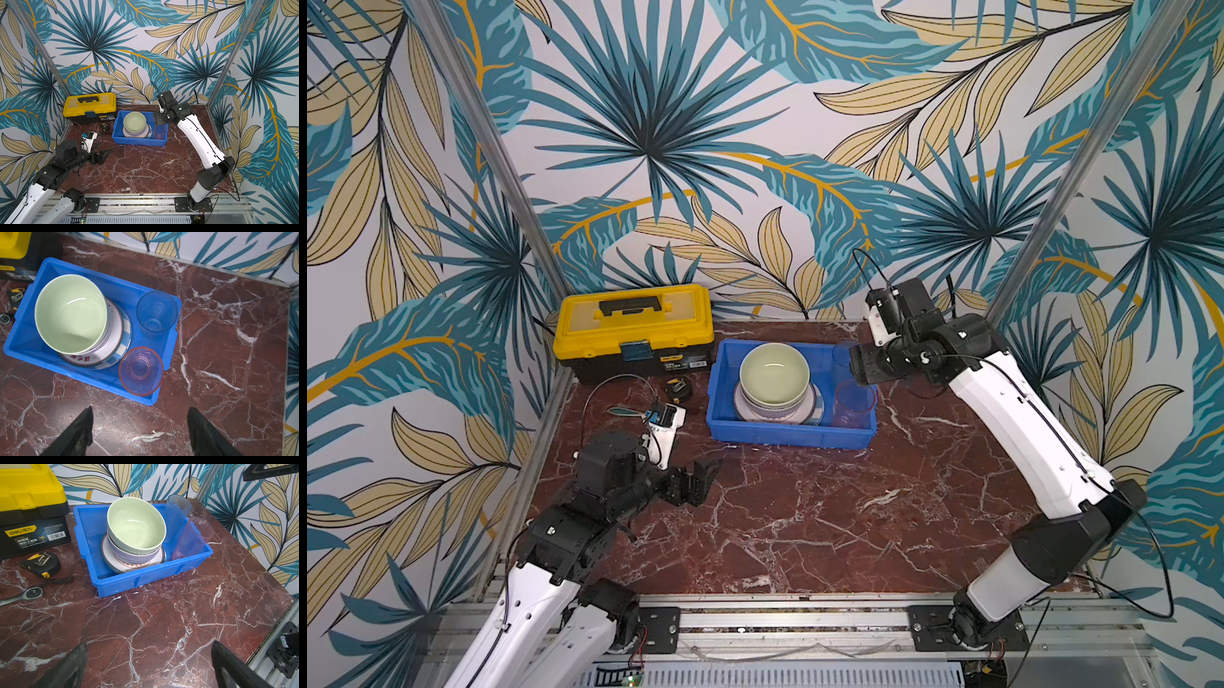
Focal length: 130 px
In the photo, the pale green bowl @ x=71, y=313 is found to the left of the gripper.
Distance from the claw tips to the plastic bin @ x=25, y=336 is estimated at 36.9 cm.
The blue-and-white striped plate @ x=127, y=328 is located 29.2 cm from the end effector's fingertips.
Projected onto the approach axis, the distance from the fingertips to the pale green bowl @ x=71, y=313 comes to 25.3 cm.
